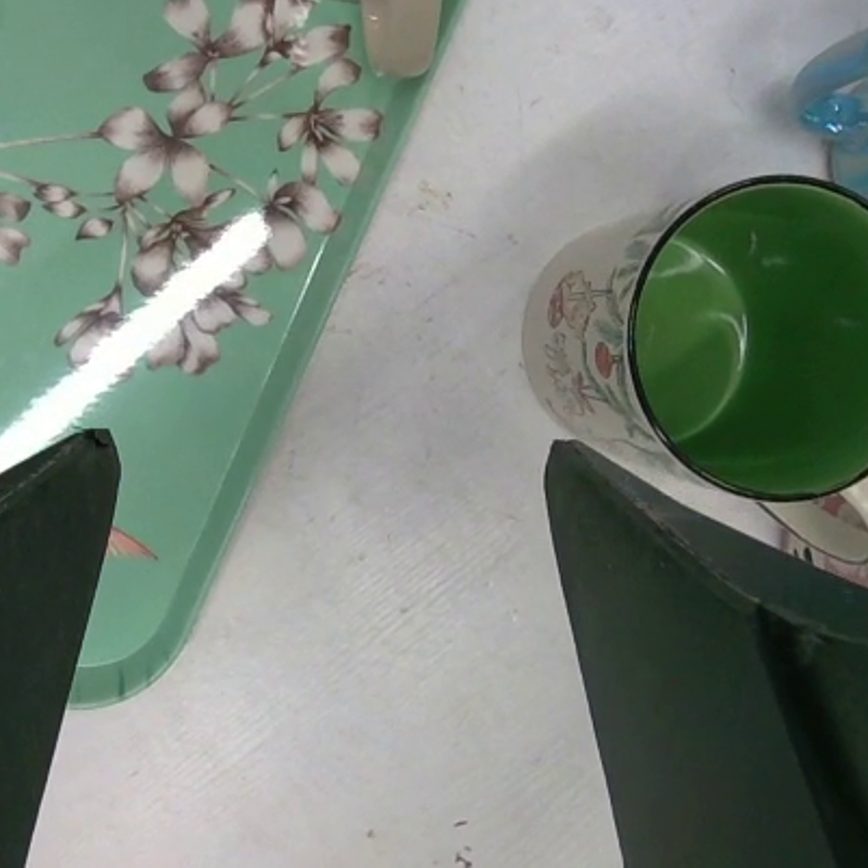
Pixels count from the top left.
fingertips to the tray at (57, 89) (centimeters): 25.1
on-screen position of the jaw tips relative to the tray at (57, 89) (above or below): below
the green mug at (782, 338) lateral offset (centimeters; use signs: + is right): +17.2
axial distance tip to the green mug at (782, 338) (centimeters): 13.9
